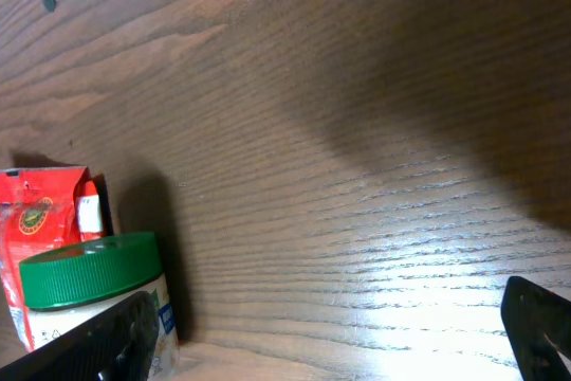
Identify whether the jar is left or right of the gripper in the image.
left

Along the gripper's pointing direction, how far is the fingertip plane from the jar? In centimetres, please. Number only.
6.1

